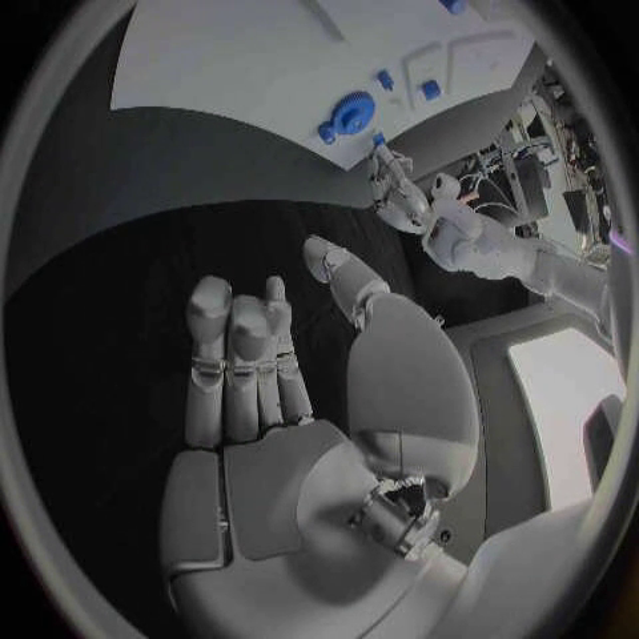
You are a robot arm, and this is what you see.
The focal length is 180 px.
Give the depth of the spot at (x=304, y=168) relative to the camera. 27.7 cm
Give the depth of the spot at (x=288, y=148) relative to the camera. 21.3 cm
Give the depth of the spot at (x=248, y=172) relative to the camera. 21.7 cm
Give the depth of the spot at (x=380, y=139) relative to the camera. 24.8 cm
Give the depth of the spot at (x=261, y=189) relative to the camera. 27.7 cm
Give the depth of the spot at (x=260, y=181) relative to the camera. 25.4 cm
